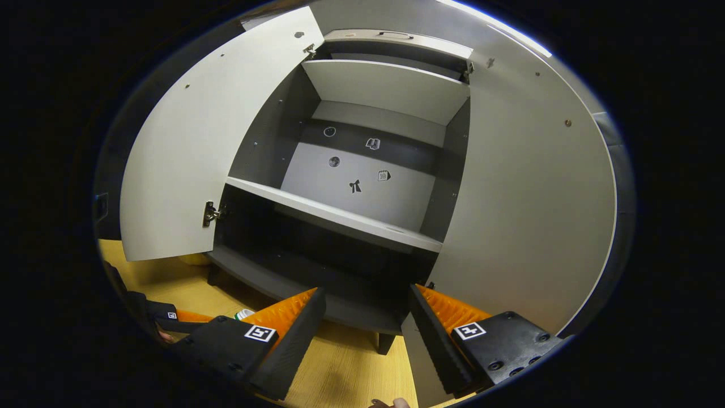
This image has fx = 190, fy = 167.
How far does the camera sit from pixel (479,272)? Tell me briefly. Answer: Roughly 0.158 meters from the viewpoint.
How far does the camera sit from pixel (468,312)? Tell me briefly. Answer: Roughly 0.083 meters from the viewpoint.
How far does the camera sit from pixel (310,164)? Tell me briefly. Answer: Roughly 0.564 meters from the viewpoint.
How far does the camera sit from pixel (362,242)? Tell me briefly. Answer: Roughly 0.551 meters from the viewpoint.
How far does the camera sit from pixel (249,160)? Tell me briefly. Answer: Roughly 0.373 meters from the viewpoint.
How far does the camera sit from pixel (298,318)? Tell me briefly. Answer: Roughly 0.091 meters from the viewpoint.
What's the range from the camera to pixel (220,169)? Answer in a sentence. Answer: That's 0.280 meters.
